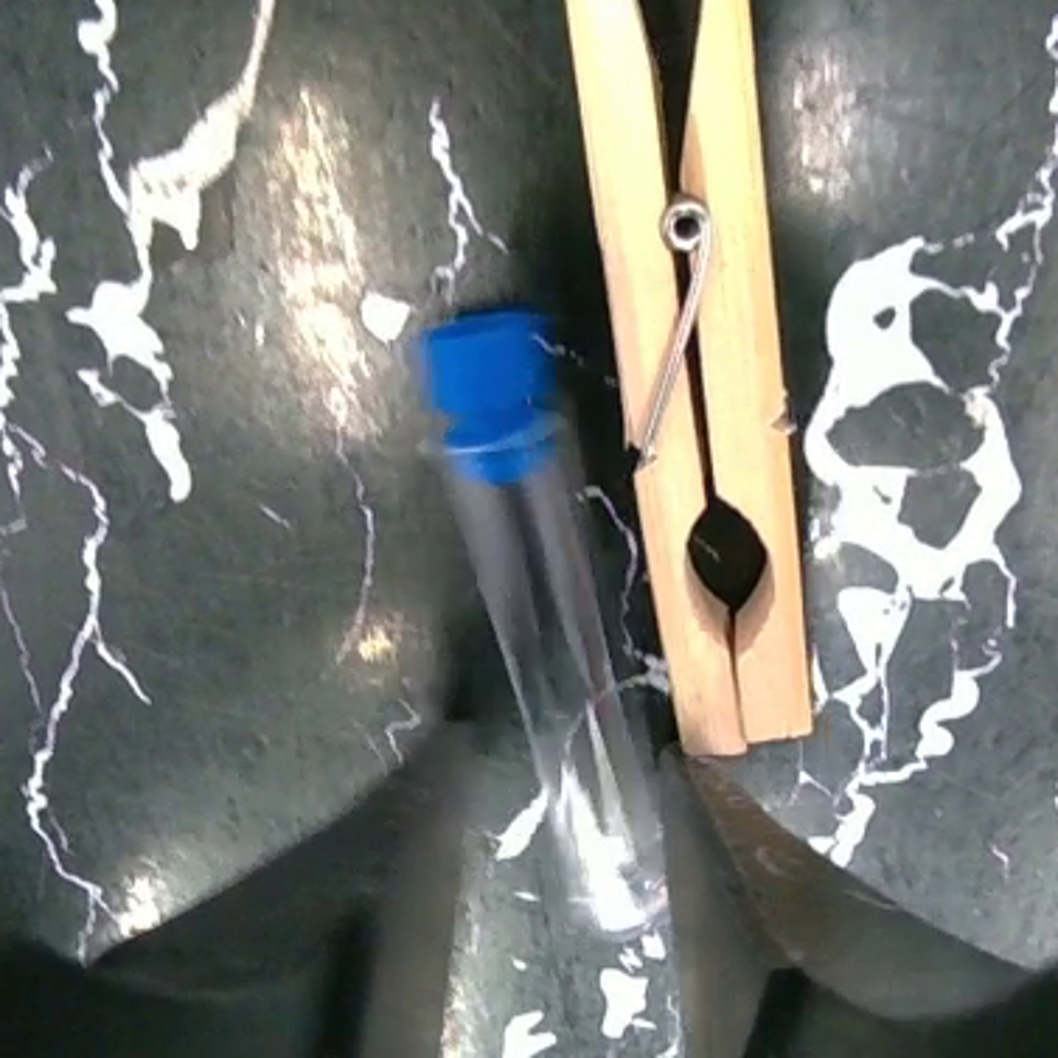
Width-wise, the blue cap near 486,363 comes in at 1.4 centimeters.
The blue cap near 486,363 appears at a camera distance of 12.0 centimeters.
